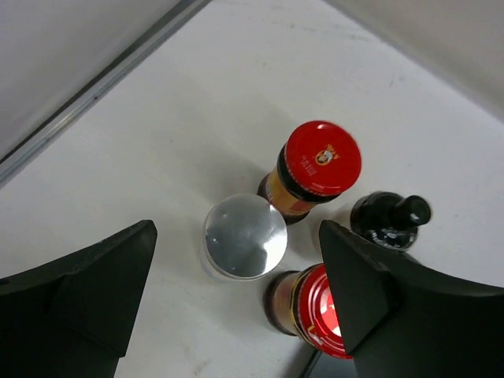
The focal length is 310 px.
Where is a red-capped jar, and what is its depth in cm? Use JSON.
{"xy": [317, 167], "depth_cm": 24.4}
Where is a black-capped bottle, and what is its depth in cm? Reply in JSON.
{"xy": [387, 218], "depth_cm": 25.8}
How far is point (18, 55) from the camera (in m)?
0.331
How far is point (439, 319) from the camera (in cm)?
5.9
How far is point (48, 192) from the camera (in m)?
0.336
